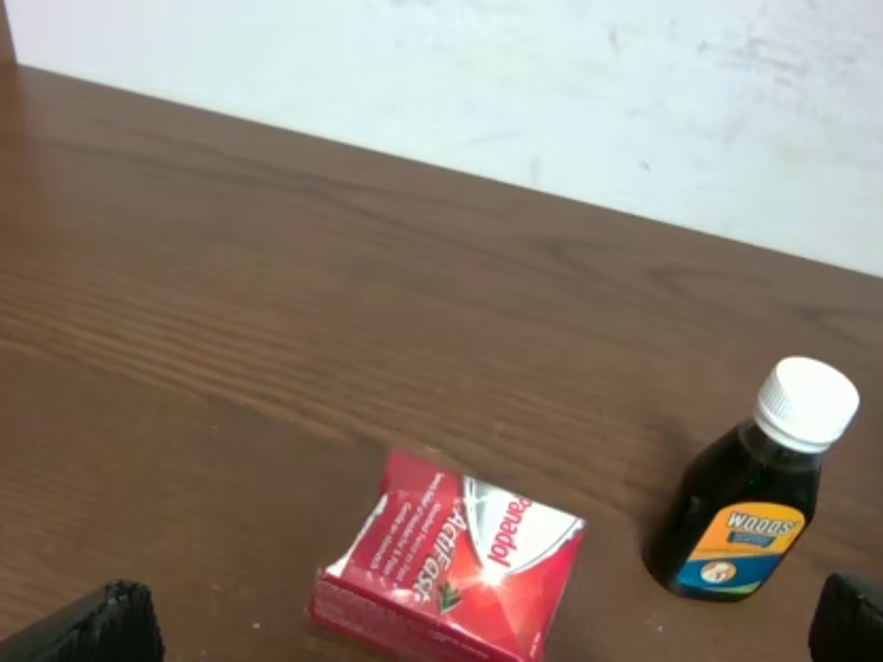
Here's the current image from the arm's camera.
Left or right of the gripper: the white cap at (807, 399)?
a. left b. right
b
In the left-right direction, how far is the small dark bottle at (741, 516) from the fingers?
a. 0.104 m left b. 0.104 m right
b
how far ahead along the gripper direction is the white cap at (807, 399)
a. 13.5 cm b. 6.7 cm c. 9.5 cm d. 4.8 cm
a
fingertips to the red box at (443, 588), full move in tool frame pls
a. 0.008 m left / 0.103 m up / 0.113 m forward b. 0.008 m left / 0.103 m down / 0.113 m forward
b
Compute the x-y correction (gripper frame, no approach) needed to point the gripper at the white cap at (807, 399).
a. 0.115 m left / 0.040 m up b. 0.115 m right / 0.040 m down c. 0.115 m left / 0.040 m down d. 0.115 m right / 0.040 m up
b
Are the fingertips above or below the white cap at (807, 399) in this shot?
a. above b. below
b
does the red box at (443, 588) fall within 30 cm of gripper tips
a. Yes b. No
a
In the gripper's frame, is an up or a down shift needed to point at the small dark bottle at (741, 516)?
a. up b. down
b
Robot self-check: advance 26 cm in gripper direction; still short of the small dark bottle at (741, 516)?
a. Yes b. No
b
